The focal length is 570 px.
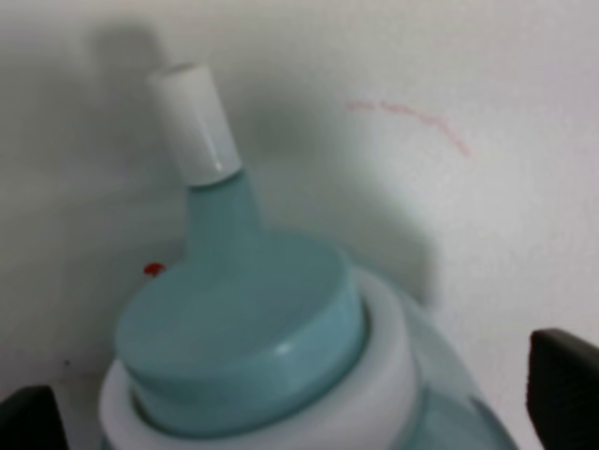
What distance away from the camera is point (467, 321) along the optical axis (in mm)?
149

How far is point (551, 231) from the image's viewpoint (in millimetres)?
145

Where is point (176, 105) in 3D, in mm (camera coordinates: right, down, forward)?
(-23, -22, 107)

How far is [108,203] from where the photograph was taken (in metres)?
0.12

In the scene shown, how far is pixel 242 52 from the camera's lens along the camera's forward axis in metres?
0.12

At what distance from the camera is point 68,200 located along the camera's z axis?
0.394ft

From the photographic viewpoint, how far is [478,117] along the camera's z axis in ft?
0.43

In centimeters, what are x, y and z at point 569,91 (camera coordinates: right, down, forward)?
(6.3, -3.0, 13.4)

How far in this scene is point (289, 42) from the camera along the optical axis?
11.9 centimetres

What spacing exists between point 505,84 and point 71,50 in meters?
0.09

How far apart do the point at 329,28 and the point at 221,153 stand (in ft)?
0.12

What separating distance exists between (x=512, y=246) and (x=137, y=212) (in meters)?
0.09

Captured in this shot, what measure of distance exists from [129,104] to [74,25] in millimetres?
17

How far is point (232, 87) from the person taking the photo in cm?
12.0

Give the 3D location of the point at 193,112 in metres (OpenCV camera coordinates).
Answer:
(-0.020, -0.021, 0.108)

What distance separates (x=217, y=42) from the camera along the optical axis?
0.381 feet

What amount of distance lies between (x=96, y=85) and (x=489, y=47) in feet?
0.28

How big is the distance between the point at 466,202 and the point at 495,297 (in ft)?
0.09
